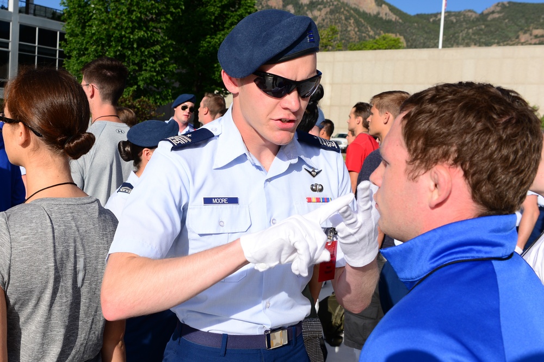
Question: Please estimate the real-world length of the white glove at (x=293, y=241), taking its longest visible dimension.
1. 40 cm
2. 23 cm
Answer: 2. 23 cm

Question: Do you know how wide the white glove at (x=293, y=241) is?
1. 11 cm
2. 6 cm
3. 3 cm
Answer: 1. 11 cm

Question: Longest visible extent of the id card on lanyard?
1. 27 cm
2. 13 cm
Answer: 2. 13 cm

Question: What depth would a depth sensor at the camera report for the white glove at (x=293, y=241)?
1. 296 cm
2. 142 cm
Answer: 2. 142 cm

